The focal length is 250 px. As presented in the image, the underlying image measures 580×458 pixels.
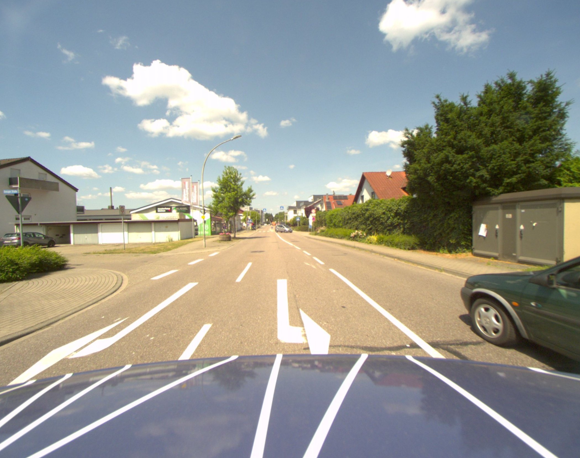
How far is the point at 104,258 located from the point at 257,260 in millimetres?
10090

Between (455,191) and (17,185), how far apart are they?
41.5m

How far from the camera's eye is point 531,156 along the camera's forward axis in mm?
8163

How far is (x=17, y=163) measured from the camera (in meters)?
28.2

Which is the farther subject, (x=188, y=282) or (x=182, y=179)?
(x=182, y=179)

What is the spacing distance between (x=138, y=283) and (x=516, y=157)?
41.3 feet

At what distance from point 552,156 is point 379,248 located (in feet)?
28.0

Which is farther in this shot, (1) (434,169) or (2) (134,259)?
(2) (134,259)

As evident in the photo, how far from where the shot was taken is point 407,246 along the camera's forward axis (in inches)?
505

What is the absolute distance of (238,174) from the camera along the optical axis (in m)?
28.2

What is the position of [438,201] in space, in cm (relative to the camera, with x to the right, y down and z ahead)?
(597, -112, 1042)

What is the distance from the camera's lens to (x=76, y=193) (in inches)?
1385

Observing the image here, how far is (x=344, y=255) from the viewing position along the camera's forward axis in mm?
13488

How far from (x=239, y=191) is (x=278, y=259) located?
17935 millimetres

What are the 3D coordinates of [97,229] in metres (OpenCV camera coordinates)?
(-20.30, 0.08, 25.63)

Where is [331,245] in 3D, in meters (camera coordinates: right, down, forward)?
(3.15, 1.30, 19.52)

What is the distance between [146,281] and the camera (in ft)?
26.4

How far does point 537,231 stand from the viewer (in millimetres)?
7541

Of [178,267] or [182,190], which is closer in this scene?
[178,267]

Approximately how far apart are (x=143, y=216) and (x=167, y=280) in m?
28.6

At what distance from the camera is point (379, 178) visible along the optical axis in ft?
104

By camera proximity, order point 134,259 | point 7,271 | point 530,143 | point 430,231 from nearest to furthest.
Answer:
point 7,271, point 530,143, point 430,231, point 134,259

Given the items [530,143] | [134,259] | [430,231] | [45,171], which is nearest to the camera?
[530,143]
